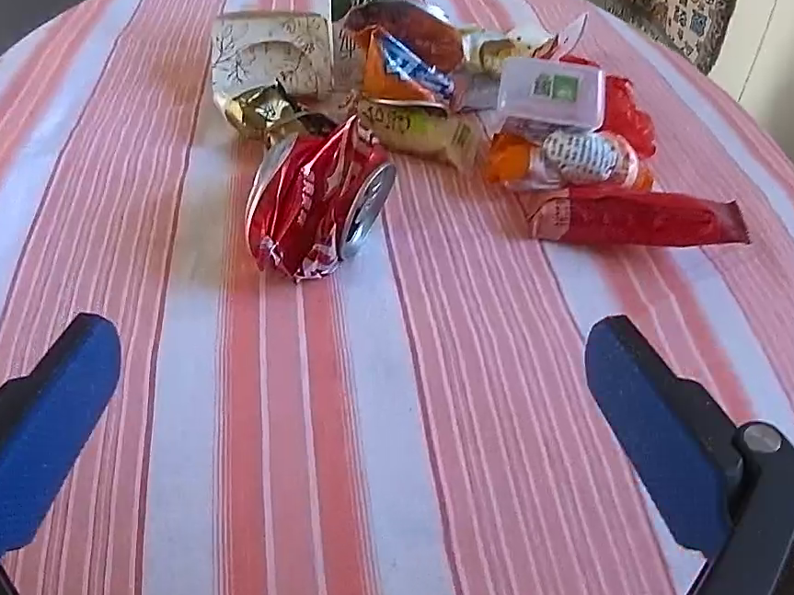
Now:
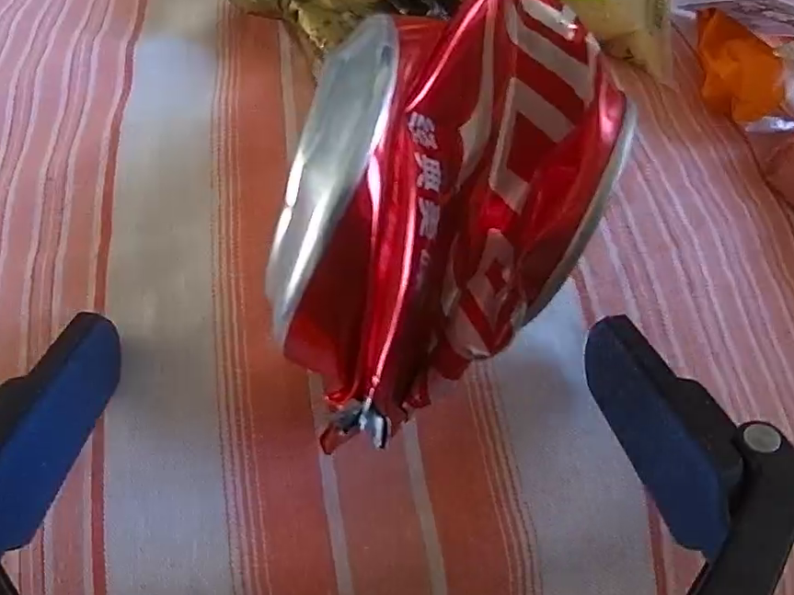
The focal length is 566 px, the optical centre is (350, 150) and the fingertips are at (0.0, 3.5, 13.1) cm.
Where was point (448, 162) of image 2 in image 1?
[319, 188]
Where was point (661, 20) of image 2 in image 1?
[465, 140]
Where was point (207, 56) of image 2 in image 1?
[227, 157]
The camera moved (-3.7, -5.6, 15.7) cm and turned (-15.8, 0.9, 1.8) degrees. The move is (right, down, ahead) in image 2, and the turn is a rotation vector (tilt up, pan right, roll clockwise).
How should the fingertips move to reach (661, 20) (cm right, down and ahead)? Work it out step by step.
Match in image 1: (465, 140)
Lens distortion: too large to triangulate
Depth ≈ 15.5 cm
Right of the camera ≈ 9.7 cm
Down from the camera ≈ -4.1 cm
Offset = (right, down, depth) - fingertips = (9.7, -4.1, 15.5) - (0.0, 3.5, 13.1) = (9.7, -7.6, 2.4) cm
Between the fingers? no
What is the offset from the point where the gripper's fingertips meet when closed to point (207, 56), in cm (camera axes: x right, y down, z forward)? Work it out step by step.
Match in image 1: (227, 157)
Lens distortion: small
Without the rotation = (227, 157) rotated by (15.8, -0.9, -1.8) degrees = (211, 1)
Disparity in y = 1 - 56 = -55 px
Pixels from centre = 1 - 150 = -149 px
Depth = (focal length * move down - pixels from centre * move ahead) / disparity = (566 * (-5.6) - (-149) * 15.7) / (-55) = (-3169.6 - (-2339.3)) / (-55) = -830.3 / (-55) = 15.1 cm
Right of the camera ≈ -4.0 cm
Down from the camera ≈ -2.6 cm
Offset = (right, down, depth) - fingertips = (-4.0, -2.6, 15.1) - (0.0, 3.5, 13.1) = (-4.0, -6.1, 2.0) cm
Between the fingers? no
